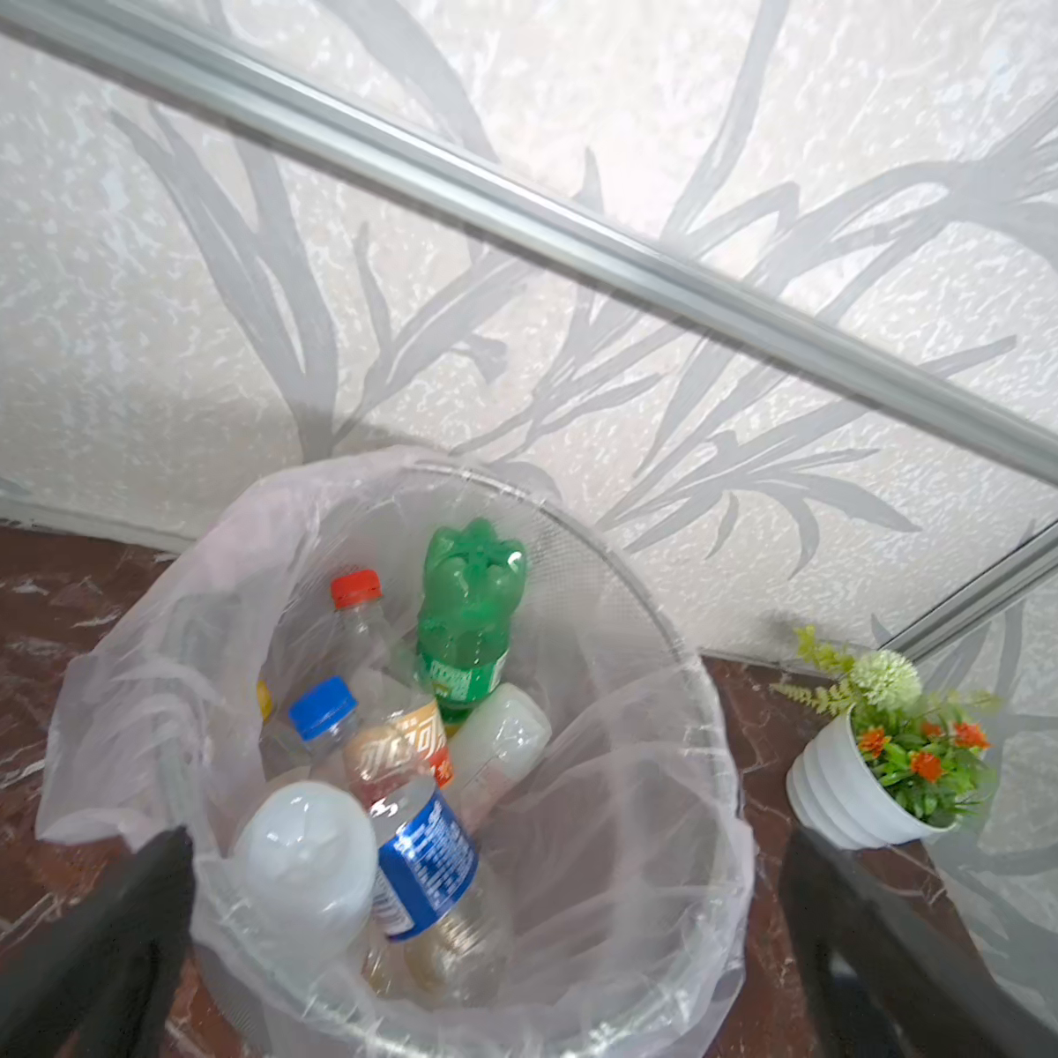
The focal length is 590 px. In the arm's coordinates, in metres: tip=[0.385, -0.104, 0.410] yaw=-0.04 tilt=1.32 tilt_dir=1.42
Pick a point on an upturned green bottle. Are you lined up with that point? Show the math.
Upturned green bottle: pixel (467, 605)
Where the gripper would land, going straight down: (320, 1030)
Gap right in the image ~ 0.055 m
Gap up in the image ~ 0.191 m
Image right, in the arm's axes = (cos(yaw), sin(yaw)) = (cos(-0.04), sin(-0.04)) = (0.999, -0.040)
Image up, in the arm's axes = (-sin(yaw), cos(yaw)) = (0.040, 0.999)
Move = gap right * image right + gap up * image up = 0.055 * (0.999, -0.040) + 0.191 * (0.040, 0.999) = (0.063, 0.189) m
Target = tip + move = (0.385, -0.104) + (0.063, 0.189) = (0.448, 0.085) m
Length of the move = sqrt(0.063**2 + 0.189**2) = 0.199 m
Lined up (within 0.02 m)? 0.199 >= 0.02, so no
